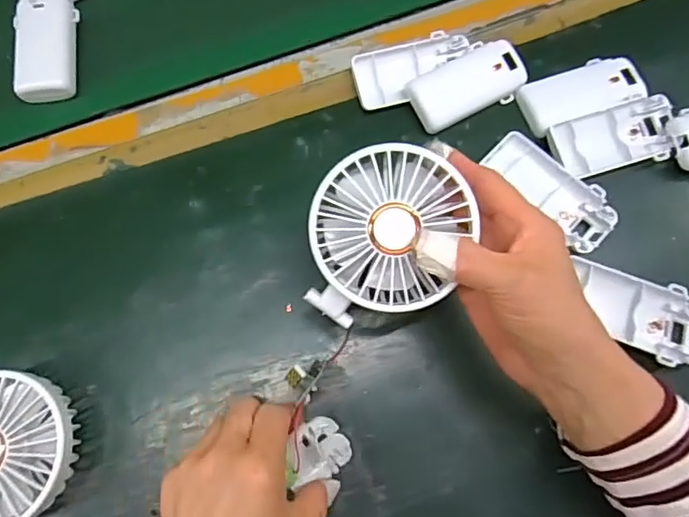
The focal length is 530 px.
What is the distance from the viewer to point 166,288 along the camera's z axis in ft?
1.192

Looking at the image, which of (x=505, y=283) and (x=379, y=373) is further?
(x=379, y=373)

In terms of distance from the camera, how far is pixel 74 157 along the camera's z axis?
376mm

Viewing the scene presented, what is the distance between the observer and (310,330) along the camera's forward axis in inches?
14.66

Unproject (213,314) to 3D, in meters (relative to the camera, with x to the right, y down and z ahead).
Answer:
(-0.093, 0.037, 0.367)

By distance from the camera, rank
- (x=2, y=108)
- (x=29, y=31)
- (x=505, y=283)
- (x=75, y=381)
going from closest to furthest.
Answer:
1. (x=505, y=283)
2. (x=75, y=381)
3. (x=29, y=31)
4. (x=2, y=108)

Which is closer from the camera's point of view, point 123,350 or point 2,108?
point 123,350

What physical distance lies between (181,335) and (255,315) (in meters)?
0.052

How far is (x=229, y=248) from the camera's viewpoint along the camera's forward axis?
37.4cm

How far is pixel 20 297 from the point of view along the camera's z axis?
1.160ft

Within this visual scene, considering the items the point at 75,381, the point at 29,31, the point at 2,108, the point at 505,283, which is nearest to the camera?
the point at 505,283

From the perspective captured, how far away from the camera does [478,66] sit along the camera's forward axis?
0.396 m

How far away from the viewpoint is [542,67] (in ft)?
1.405

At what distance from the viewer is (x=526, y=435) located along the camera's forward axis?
0.363 m

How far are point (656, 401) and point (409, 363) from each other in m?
0.140

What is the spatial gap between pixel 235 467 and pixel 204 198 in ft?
0.617

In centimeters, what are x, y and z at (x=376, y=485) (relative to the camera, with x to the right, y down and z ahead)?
(1.7, 13.6, 34.6)

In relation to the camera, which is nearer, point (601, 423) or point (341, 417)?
point (601, 423)

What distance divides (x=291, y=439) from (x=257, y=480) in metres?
0.043

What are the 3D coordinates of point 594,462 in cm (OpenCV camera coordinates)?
(12.5, 10.0, 29.6)

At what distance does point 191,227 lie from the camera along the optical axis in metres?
0.373

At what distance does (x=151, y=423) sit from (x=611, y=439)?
26.3 centimetres

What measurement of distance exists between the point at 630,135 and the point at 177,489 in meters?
0.399
